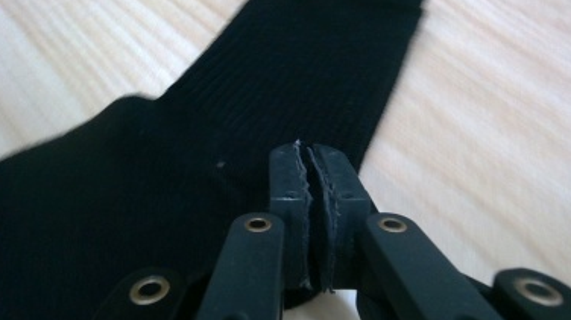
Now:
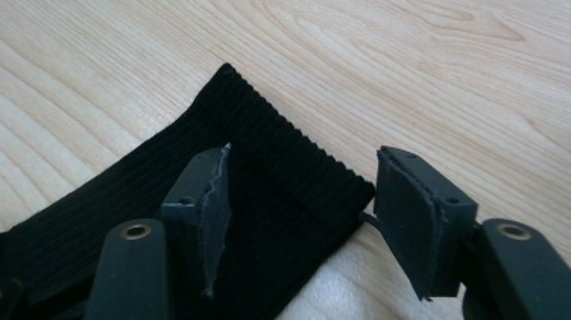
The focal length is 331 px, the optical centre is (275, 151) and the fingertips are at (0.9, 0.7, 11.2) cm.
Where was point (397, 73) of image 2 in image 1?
[531, 29]
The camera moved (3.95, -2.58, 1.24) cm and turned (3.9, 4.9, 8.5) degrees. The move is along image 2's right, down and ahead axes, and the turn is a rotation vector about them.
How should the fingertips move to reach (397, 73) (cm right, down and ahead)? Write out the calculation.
Match in image 1: (531, 29)
Lens distortion: small
Without the rotation = (531, 29) rotated by (-3.9, -4.9, -8.5) degrees = (466, 29)
Parallax in x = 466 - 397 = 69 px
Pixels from centre = 466 - 275 = 191 px
Depth = (focal length * move right - pixels from centre * move ahead) / parallax = (331 * 3.95 - 191 * 1.24) / 69 = (1307.45 - 236.84) / 69 = 1070.61 / 69 = 15.5 cm
Right of the camera = (x - centre x) * depth / focal length = (397 - 275) * 15.5 / 331 = 5.7 cm
Down from the camera = (y - centre y) * depth / focal length = (73 - 151) * 15.5 / 331 = -3.7 cm
From the fingertips = (right, down, depth) - fingertips = (5.7, -3.7, 15.5) - (0.9, 0.7, 11.2) = (4.8, -4.4, 4.3) cm
Would closing now pinch that exact spot? no
